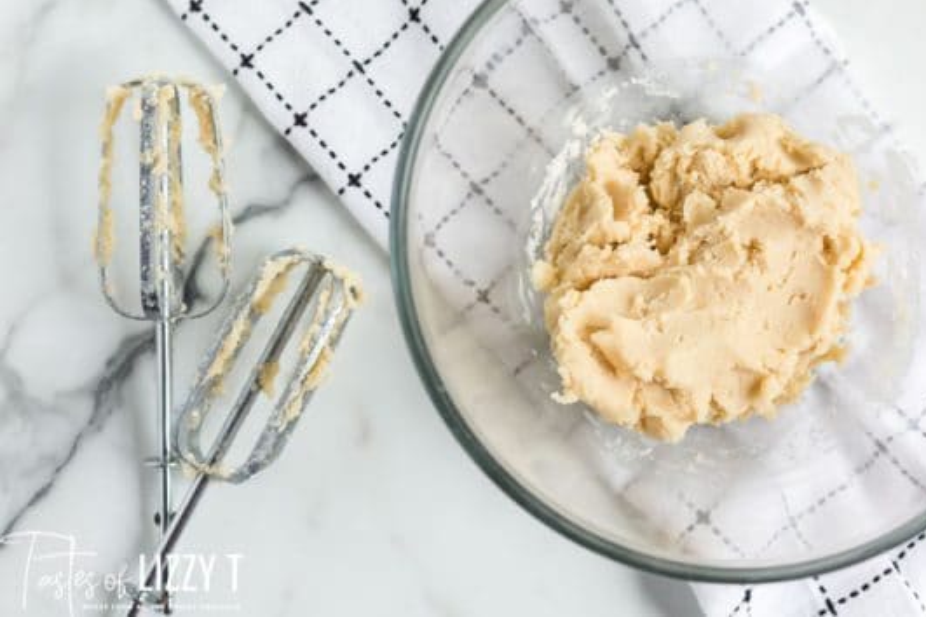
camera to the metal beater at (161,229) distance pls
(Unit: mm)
716 millimetres
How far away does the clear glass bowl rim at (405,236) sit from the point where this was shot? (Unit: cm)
67.1 centimetres
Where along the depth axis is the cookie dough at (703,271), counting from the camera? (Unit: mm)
683 millimetres
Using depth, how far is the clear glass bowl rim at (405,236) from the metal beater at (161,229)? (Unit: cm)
10.1 centimetres
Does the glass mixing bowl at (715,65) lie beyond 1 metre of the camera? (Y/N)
N
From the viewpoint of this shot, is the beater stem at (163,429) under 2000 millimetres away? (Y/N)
Y
